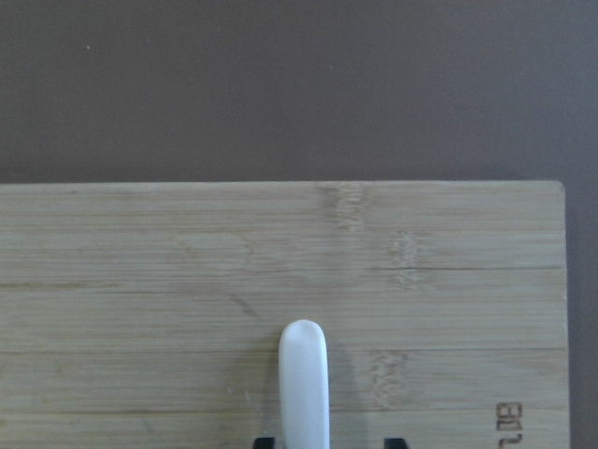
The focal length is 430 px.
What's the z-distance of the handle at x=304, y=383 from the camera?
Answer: Estimated at 14.7 cm.
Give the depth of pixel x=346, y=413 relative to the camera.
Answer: 16.1 cm from the camera.
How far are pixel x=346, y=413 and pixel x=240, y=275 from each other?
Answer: My estimate is 6.5 cm.
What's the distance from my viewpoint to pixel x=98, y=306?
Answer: About 16.2 cm from the camera.
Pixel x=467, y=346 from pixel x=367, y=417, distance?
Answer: I get 4.6 cm.
